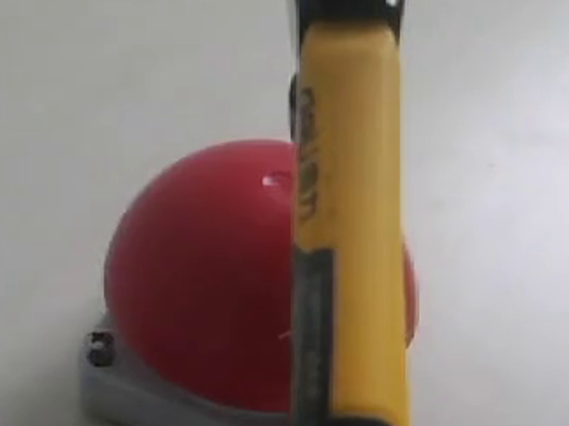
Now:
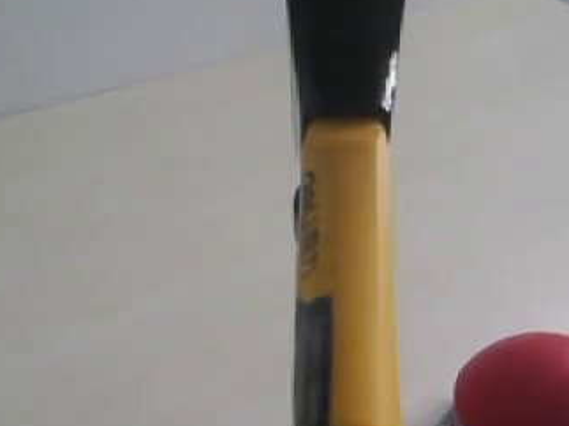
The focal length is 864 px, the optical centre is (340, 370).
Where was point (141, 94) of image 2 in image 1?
out of view
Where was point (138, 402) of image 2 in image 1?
out of view
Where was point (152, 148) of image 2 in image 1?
out of view
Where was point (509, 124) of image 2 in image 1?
out of view
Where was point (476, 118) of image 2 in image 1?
out of view
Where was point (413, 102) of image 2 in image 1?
out of view
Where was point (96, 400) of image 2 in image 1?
out of view
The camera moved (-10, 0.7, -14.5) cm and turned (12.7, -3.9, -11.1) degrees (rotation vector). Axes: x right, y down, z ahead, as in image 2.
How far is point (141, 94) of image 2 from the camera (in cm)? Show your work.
In image 1: out of view, so can't triangulate
Estimated depth ~ 56.9 cm
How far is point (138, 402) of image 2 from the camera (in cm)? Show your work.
In image 1: out of view, so can't triangulate
Estimated depth ~ 39.8 cm
